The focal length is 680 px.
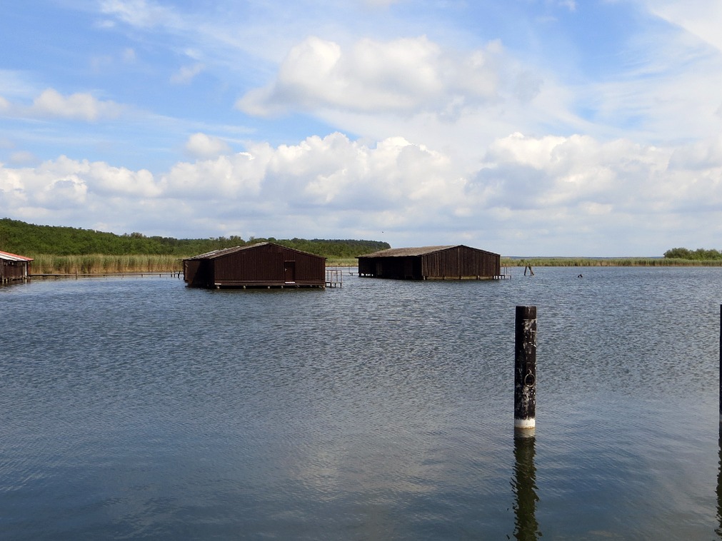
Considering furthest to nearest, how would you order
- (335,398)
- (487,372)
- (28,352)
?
(28,352) > (487,372) > (335,398)

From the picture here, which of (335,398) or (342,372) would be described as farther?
(342,372)

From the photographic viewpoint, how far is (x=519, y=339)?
13.4 meters

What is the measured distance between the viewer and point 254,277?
67335 millimetres

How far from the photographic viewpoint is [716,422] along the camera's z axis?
1467 cm

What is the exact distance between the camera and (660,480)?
1123 centimetres

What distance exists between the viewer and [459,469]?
1181cm

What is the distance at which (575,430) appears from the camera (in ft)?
46.6

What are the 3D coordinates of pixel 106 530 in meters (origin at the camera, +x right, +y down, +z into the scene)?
(-3.51, 3.59, 9.41)

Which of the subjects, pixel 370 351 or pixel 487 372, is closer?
pixel 487 372

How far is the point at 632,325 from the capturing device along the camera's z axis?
33.9 meters

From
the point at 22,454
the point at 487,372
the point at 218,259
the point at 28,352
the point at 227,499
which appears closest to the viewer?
the point at 227,499

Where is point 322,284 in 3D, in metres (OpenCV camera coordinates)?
(-4.03, 1.47, 71.05)

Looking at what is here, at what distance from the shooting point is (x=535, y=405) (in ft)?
49.9

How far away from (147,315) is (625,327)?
26711 millimetres

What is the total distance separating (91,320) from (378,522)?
3113 centimetres

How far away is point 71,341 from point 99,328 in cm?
487

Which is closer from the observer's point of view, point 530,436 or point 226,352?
point 530,436

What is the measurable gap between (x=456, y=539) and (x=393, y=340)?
19.8 meters

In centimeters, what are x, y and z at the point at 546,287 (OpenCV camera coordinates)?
(2145, 195, 7757)

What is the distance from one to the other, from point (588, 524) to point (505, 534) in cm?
125

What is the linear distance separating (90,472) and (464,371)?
12.3 meters

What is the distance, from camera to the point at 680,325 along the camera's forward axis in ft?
111
